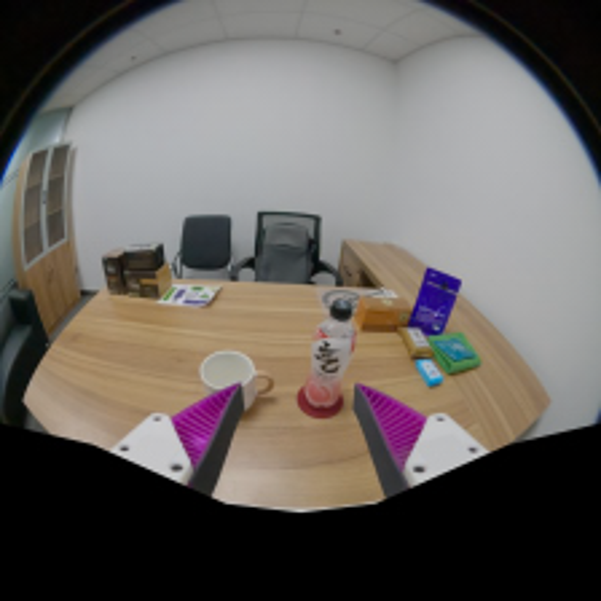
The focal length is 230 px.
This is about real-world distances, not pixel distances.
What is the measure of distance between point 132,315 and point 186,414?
655mm

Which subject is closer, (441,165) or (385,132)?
(441,165)

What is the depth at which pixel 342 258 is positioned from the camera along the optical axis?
1.578m

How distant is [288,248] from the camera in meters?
1.360

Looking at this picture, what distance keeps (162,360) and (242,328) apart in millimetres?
229

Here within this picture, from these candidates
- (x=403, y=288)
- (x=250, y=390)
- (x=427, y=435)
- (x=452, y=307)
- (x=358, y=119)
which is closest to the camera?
(x=427, y=435)

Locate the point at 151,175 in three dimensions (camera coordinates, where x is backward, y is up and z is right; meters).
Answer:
(-1.421, 1.017, -1.225)

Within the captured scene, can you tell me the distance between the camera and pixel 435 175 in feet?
3.668

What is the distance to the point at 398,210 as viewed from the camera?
1.608 meters

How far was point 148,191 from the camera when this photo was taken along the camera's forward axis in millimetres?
1483

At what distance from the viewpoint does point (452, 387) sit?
454 millimetres

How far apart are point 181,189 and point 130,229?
619 millimetres

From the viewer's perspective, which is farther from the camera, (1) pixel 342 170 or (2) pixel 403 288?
(1) pixel 342 170

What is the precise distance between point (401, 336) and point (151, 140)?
2.174 m

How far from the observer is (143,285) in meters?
0.644

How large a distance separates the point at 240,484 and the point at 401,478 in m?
0.313

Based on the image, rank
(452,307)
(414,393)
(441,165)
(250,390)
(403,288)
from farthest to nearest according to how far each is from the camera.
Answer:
(441,165), (403,288), (452,307), (414,393), (250,390)

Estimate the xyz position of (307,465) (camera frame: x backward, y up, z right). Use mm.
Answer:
(-301, -260, 10)

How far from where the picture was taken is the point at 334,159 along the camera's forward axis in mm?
1595

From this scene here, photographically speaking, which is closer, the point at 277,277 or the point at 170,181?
the point at 277,277

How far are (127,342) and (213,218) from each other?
1.253m

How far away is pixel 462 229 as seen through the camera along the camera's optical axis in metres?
0.967

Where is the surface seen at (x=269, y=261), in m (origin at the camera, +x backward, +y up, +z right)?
(-1.369, 0.226, -0.185)
